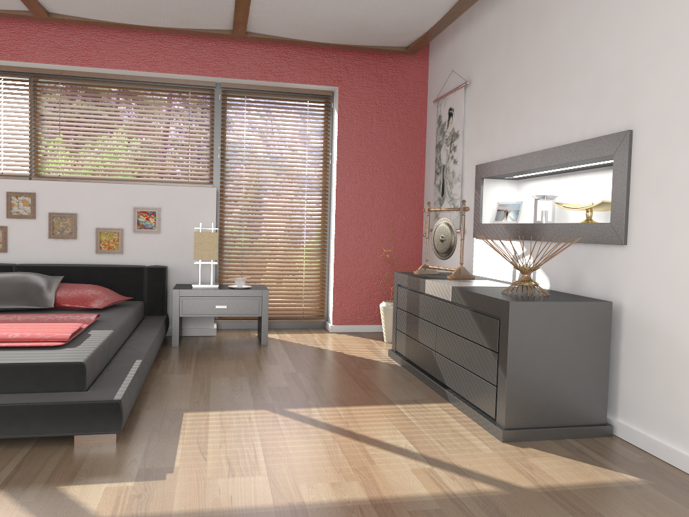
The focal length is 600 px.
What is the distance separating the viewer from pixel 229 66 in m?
4.88

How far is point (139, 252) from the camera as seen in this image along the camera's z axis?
15.5 feet

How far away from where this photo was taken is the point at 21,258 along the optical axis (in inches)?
179

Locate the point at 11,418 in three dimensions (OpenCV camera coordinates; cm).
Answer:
(-129, 62, 231)

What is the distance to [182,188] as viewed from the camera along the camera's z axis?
4.75m

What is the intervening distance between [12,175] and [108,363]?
245cm

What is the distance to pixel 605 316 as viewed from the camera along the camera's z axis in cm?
266

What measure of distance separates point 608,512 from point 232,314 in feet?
10.0

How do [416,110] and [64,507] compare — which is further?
[416,110]

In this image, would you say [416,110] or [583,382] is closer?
[583,382]

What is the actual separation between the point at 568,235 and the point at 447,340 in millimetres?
839

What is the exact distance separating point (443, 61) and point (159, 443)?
375cm

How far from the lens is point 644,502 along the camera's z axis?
2023 mm

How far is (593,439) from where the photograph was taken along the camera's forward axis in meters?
2.63

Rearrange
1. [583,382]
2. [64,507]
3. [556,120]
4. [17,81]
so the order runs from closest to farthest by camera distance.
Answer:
[64,507] → [583,382] → [556,120] → [17,81]

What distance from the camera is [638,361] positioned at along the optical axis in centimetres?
258

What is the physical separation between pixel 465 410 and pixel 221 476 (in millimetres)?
1309

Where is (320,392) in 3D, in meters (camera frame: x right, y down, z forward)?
(-0.13, 0.73, 3.26)

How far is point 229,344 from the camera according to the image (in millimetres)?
4523

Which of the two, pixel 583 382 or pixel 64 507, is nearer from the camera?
pixel 64 507

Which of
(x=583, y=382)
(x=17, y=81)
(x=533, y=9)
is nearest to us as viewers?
(x=583, y=382)

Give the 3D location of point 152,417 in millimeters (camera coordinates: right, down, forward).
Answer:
(-893, 736, 2772)

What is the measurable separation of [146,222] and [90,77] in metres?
1.29
